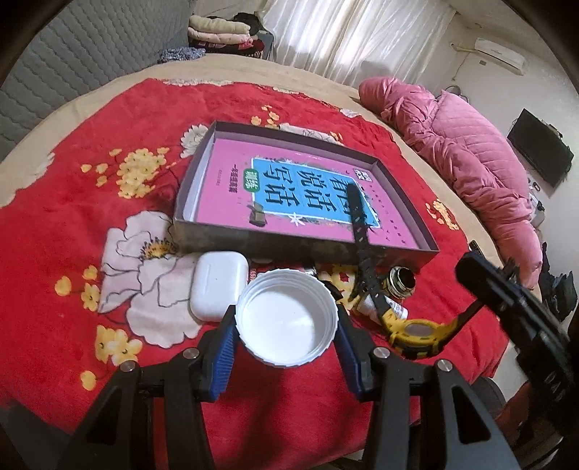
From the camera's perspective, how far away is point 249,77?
0.652 metres

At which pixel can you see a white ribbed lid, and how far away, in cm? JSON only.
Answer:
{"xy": [288, 318], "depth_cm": 11.0}

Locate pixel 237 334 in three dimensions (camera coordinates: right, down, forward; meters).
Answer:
(-0.025, 0.042, 0.106)

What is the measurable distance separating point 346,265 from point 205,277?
5.62 inches

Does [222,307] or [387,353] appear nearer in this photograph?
[387,353]

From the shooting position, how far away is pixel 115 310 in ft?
0.397

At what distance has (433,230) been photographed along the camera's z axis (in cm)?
34.3

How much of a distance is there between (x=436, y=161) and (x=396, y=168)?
39.3 centimetres

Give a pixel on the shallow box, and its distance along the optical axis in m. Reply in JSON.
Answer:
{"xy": [394, 253], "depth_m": 0.221}

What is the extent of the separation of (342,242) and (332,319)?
0.101 m

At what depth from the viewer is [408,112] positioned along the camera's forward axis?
0.708m

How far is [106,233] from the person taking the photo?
15.2 centimetres

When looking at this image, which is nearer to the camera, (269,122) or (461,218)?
(269,122)

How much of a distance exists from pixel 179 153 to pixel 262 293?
25.2cm

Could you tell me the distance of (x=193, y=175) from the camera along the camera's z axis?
0.688 ft

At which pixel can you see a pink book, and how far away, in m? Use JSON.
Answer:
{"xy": [232, 174], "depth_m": 0.256}

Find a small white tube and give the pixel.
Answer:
(397, 310)

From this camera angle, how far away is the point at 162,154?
0.245 m

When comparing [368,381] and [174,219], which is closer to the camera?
[368,381]

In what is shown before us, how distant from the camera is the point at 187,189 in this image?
0.629 ft

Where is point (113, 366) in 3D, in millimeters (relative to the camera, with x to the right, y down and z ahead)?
(-122, 80, 105)

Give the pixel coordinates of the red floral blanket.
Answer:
(54, 224)
